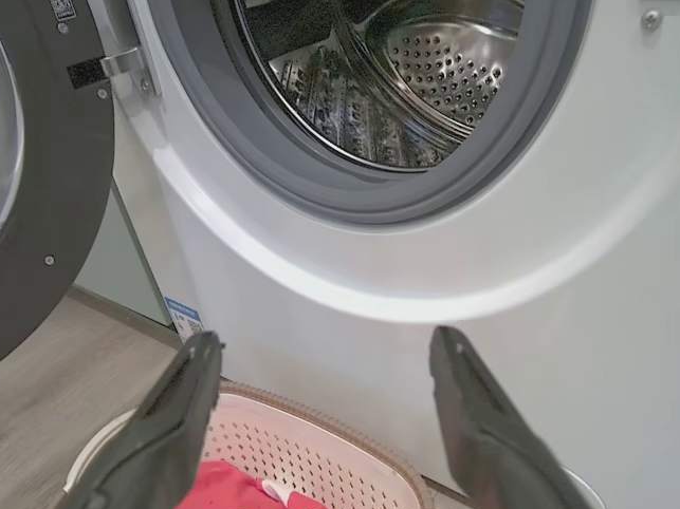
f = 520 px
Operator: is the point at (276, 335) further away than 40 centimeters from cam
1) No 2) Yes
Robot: 2) Yes
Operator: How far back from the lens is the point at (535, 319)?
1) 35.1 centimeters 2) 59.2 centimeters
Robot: 1) 35.1 centimeters
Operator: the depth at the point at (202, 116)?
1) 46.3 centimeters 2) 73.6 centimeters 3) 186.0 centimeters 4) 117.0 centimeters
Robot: 1) 46.3 centimeters
